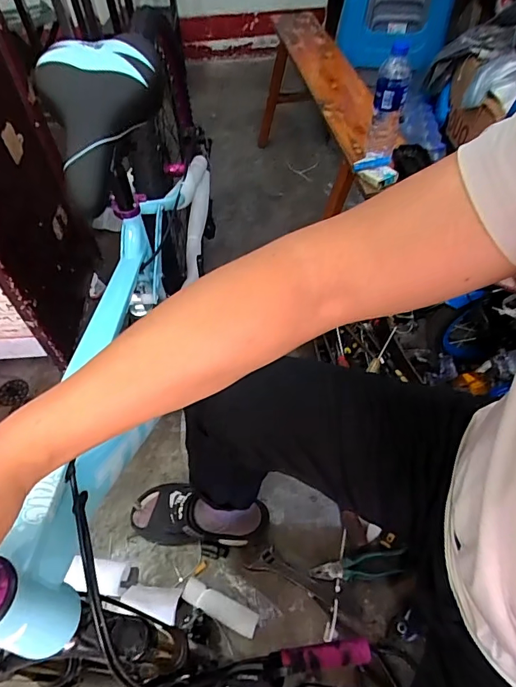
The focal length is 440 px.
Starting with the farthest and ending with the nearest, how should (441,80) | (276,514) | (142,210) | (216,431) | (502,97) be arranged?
(441,80) > (502,97) > (276,514) > (142,210) > (216,431)

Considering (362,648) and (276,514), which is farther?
(276,514)

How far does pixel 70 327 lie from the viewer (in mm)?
1139

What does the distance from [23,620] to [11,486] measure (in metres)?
0.135

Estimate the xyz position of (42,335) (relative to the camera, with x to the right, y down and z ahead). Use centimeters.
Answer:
(-49.4, -1.7, 100.5)

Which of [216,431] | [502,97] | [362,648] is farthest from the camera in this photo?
[502,97]

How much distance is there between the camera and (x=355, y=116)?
1174 millimetres

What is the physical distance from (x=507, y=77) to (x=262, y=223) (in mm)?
787

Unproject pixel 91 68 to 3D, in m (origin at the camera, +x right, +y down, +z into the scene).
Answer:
(-0.217, -0.358, 0.569)

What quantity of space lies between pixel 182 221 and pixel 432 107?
1062mm

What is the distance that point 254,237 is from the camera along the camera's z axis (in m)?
1.414

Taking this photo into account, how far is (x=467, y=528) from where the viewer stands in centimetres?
41.1

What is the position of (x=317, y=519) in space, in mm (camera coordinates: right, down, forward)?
(126, 370, 922)

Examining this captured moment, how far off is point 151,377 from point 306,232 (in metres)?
0.153

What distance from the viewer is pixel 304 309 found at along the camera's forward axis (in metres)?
0.310

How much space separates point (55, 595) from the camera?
1.184ft

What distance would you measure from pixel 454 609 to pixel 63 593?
0.386 meters

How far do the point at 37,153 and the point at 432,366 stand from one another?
1.078 meters

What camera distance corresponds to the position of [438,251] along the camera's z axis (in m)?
0.277

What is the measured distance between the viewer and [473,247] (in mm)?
270

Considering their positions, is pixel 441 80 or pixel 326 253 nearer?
pixel 326 253

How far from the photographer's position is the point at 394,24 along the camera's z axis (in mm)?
1615

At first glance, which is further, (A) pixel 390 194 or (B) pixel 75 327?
(B) pixel 75 327
